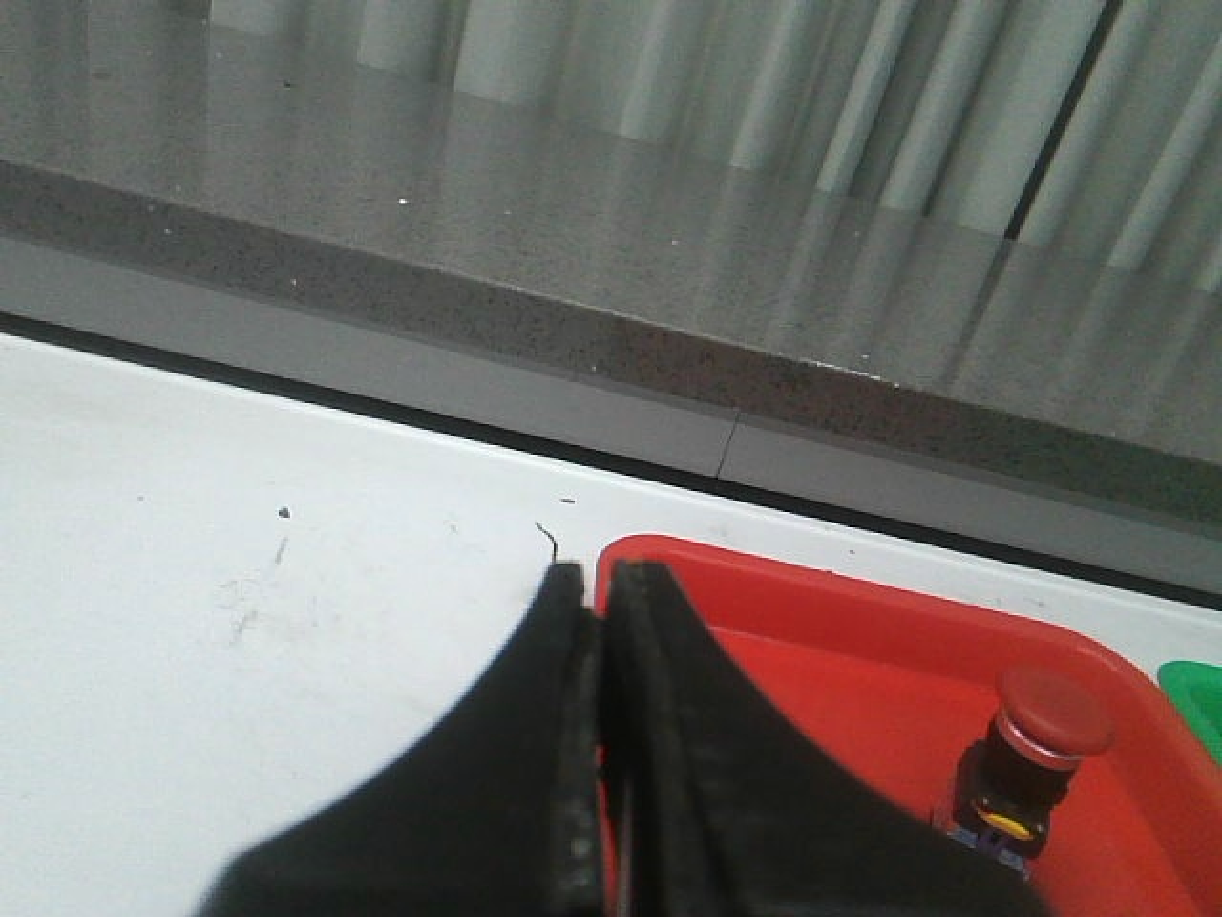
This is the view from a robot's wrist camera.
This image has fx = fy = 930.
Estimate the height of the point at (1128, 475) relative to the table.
It's 72 mm up.
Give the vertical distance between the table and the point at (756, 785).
It's 209 mm up.
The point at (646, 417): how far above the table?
It's 33 mm up.
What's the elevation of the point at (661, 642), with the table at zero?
It's 201 mm up.
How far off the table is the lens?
It's 260 mm up.
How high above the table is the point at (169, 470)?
Its height is 0 mm.
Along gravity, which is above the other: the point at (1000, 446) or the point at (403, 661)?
It's the point at (1000, 446).
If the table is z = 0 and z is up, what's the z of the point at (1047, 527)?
Its height is 28 mm.
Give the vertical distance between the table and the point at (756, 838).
It's 211 mm up.
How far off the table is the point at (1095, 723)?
Its height is 86 mm.
